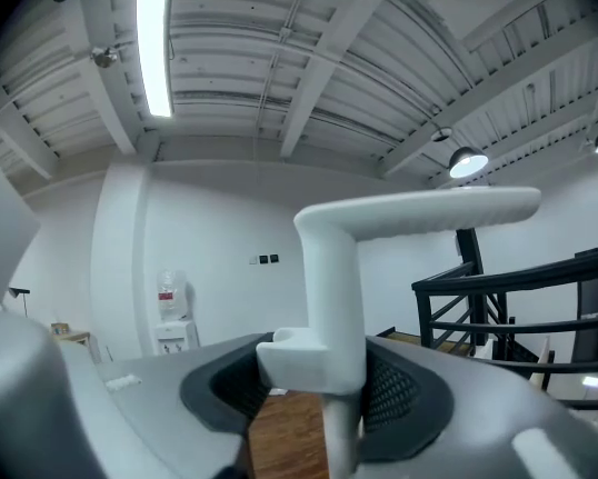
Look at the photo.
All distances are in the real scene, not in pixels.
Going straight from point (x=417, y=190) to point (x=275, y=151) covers 10 feet.
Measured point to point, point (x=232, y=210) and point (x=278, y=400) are 7 feet apart.
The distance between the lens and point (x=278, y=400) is 4 feet.
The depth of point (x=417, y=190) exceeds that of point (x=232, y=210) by 4 feet.
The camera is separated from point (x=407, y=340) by 6 feet.
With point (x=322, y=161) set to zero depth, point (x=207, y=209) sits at -2 feet.
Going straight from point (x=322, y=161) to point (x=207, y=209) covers 6 feet.
